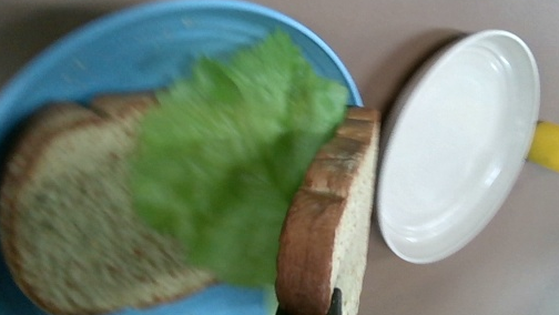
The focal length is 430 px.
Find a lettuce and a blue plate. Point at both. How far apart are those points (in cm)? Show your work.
Lettuce: at (229, 142), depth ~ 18.0 cm
Blue plate: at (138, 48), depth ~ 18.1 cm
Gap across the image ~ 5.6 cm
Depth gap = 18.1 - 18.0 = 0.1 cm
Distance = sqrt(gap across the image**2 + depth gap**2) = sqrt(5.6**2 + 0.1**2) = 5.6 cm
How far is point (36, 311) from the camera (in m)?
0.194
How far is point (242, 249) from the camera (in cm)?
18.2
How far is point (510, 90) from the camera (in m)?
0.381
